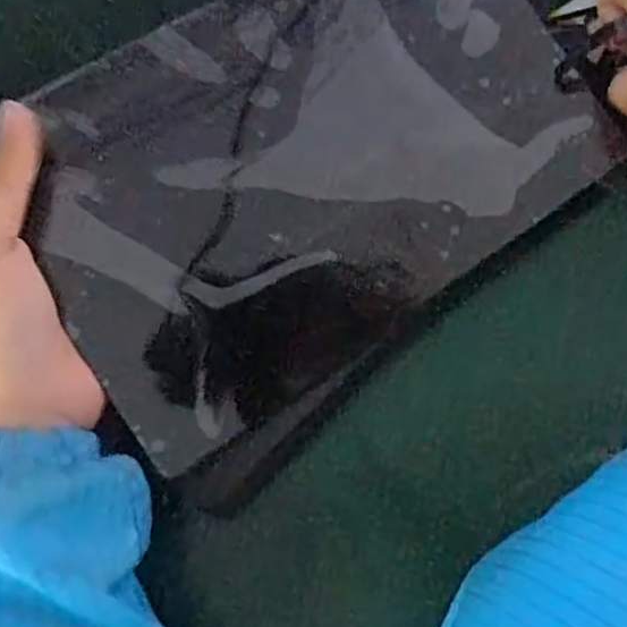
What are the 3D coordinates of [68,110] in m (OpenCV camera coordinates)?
(-0.093, -0.078, 0.281)

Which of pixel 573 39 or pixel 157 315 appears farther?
pixel 573 39

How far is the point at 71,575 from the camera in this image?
0.768ft

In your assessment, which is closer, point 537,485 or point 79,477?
point 79,477

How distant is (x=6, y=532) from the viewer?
8.96 inches

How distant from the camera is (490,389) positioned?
0.31 metres

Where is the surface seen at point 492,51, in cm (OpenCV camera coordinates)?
(7.9, -11.6, 31.3)

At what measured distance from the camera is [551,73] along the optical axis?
0.32 metres

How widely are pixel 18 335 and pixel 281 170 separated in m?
0.12

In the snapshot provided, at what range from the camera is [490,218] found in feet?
0.99

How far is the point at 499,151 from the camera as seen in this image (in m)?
0.31

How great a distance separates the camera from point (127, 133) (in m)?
0.29

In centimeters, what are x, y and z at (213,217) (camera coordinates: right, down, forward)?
(-3.9, -3.8, 29.1)

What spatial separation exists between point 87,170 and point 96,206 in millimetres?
14

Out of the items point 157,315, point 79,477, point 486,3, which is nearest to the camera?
point 79,477

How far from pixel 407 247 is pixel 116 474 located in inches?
5.53

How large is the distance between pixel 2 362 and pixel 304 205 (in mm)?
123

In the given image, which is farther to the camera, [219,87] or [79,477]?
[219,87]

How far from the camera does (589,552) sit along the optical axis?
21.5cm

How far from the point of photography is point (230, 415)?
0.939 ft

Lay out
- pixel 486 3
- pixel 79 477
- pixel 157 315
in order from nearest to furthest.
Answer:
1. pixel 79 477
2. pixel 157 315
3. pixel 486 3

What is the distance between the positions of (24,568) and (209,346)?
97 millimetres

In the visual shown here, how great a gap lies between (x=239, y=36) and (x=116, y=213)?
8.8cm
